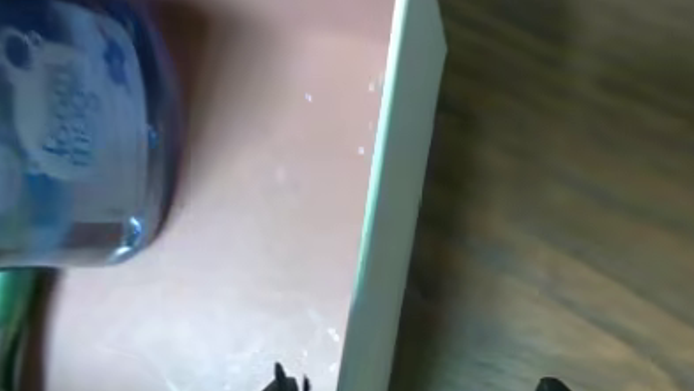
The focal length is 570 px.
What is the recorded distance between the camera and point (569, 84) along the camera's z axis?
16.3 cm

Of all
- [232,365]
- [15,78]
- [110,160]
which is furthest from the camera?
[232,365]

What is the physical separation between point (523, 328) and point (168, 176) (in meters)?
0.122

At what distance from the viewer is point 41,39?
155 mm

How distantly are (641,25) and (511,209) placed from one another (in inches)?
2.57

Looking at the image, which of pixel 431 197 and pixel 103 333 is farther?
pixel 103 333

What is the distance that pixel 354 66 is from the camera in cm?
17.8

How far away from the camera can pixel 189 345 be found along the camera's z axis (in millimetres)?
195

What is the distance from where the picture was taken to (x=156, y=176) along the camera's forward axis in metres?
0.186

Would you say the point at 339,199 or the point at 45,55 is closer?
the point at 45,55

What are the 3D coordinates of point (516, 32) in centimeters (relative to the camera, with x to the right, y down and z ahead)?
(5.0, -4.8, 16.6)

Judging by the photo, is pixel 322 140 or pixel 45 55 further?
pixel 322 140

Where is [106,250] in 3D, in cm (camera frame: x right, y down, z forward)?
(-7.1, 1.7, 18.1)

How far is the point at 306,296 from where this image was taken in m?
0.184

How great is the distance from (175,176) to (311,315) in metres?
0.063

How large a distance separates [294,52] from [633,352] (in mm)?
139

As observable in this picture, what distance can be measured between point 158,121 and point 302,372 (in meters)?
0.091

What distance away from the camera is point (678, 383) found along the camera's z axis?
0.159 metres

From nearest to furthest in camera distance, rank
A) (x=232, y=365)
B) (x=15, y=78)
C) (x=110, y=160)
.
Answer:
(x=15, y=78) < (x=110, y=160) < (x=232, y=365)

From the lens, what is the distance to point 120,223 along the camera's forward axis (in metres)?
0.178

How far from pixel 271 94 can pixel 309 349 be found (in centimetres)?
8.1

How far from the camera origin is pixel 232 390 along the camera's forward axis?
0.627 ft

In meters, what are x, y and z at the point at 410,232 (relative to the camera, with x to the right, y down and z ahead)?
(0.019, 0.011, 0.164)
